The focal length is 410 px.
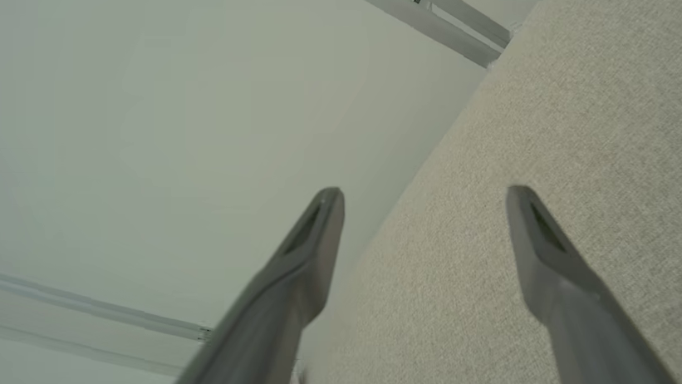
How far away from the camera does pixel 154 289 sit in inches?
43.39

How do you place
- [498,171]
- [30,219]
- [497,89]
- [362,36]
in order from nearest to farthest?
1. [498,171]
2. [497,89]
3. [362,36]
4. [30,219]

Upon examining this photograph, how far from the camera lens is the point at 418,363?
30.4cm

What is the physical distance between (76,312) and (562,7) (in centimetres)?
124.7

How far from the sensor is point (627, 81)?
20.0 cm

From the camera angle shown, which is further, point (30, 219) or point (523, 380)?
point (30, 219)

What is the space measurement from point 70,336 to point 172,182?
48.9 centimetres

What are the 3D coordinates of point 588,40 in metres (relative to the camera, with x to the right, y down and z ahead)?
(0.165, -0.102, 0.246)

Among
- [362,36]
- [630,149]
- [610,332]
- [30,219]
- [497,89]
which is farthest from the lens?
[30,219]

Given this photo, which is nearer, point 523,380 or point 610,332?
point 610,332

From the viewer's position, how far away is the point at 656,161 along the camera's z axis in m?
0.168

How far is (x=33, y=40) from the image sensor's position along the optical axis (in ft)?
2.433

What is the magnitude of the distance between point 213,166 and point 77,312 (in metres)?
0.580

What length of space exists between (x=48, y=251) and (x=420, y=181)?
96.9 cm

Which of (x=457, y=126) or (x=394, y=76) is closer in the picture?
(x=457, y=126)

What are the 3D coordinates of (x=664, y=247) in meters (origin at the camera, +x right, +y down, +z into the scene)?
(0.135, 0.024, 0.153)

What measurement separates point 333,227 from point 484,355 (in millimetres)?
183

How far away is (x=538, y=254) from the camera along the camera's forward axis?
0.079 metres

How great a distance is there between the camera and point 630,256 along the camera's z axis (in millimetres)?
166

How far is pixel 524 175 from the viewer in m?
0.258

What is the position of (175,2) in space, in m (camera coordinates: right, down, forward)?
(-0.263, -0.304, 0.683)

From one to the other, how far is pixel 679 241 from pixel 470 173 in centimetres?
19.1

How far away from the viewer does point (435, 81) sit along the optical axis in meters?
0.719
